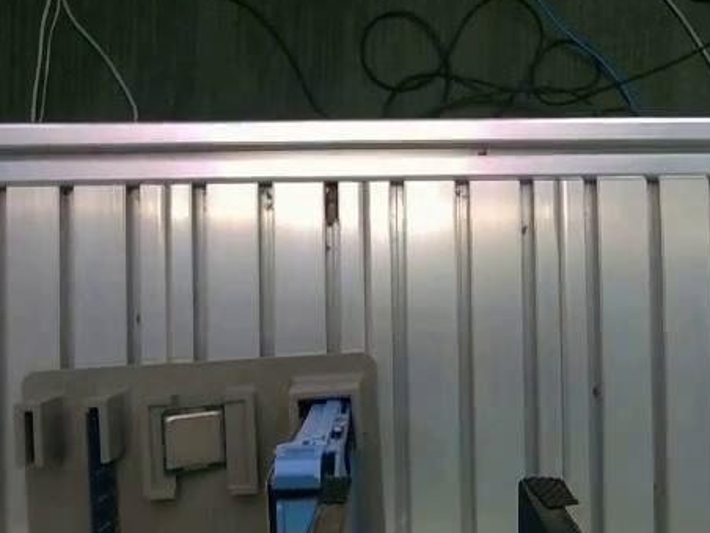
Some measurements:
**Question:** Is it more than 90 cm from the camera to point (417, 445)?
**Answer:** No.

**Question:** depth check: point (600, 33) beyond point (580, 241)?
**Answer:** Yes.

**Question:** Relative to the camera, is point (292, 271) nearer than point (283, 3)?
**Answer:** Yes.

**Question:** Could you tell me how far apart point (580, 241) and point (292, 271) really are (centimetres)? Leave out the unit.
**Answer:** 17.7

